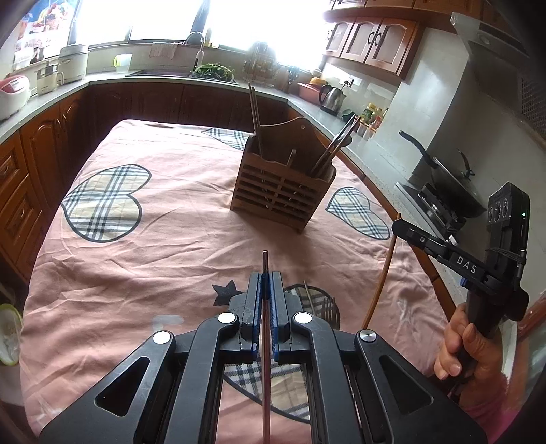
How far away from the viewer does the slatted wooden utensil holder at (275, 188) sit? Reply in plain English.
The camera is 34.2 centimeters from the slatted wooden utensil holder at (275, 188).
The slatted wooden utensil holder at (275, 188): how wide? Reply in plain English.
I'd say 14.5 centimeters.
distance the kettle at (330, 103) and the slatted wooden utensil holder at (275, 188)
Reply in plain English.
About 145.5 centimeters, straight-line.
